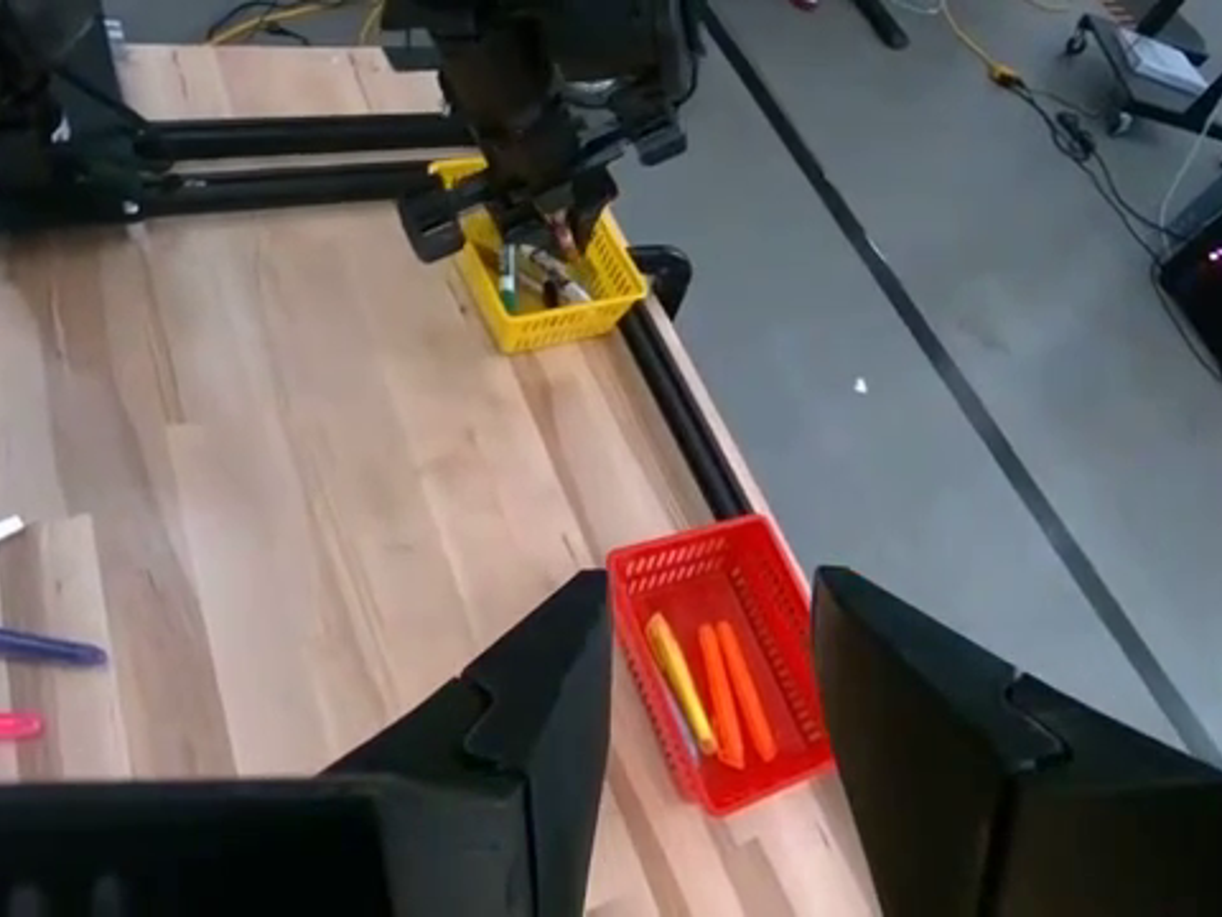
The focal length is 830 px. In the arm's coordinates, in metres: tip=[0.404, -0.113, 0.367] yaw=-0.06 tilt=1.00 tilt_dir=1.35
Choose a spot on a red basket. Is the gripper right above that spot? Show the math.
Red basket: pixel (719, 671)
Spot straight below the gripper: below the picture
Gap right in the picture: about 0.128 m
Gap up in the picture: about 0.138 m
Picture right, in the arm's axes = (cos(yaw), sin(yaw)) = (cos(-0.06), sin(-0.06)) = (0.998, -0.060)
Picture up, in the arm's axes = (-sin(yaw), cos(yaw)) = (0.060, 0.998)
Move = gap right * picture right + gap up * picture up = 0.128 * (0.998, -0.060) + 0.138 * (0.060, 0.998) = (0.136, 0.130) m
Goal = tip + move = (0.404, -0.113) + (0.136, 0.130) = (0.540, 0.017) m
Distance to move = sqrt(0.136^2 + 0.130^2) = 0.188 m
Lined up (within 0.02 m)? 0.188 >= 0.02, so no
